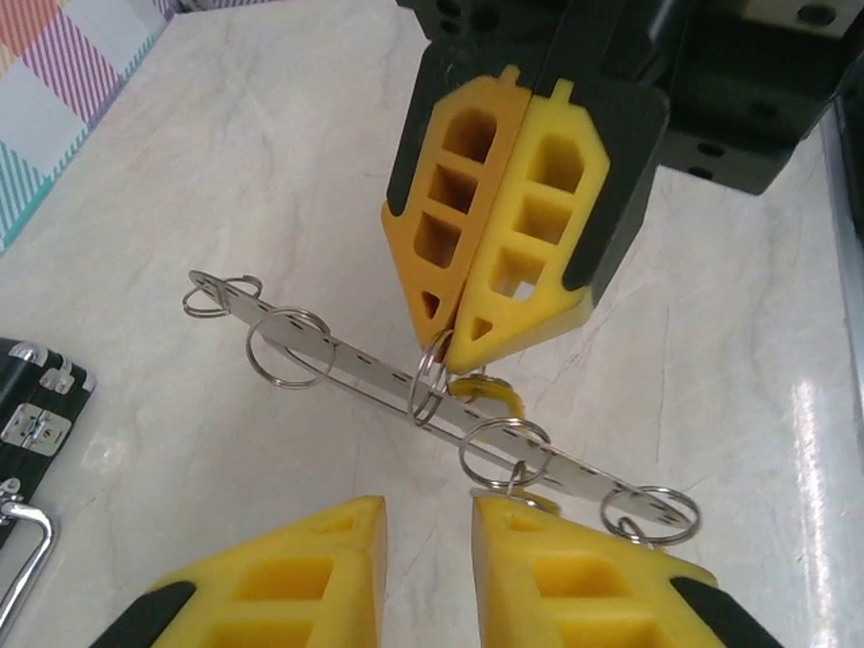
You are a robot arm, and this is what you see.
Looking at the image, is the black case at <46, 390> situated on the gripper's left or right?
left
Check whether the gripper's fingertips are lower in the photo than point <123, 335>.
yes
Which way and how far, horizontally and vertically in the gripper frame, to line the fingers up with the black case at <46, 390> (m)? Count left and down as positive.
(0.262, 0.127)
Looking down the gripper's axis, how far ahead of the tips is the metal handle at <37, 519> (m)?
0.184
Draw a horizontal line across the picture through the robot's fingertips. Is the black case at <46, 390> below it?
no
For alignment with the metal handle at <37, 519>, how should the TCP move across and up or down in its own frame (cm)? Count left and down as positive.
(25.2, 19.0)
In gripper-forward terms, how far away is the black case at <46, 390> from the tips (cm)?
23.9
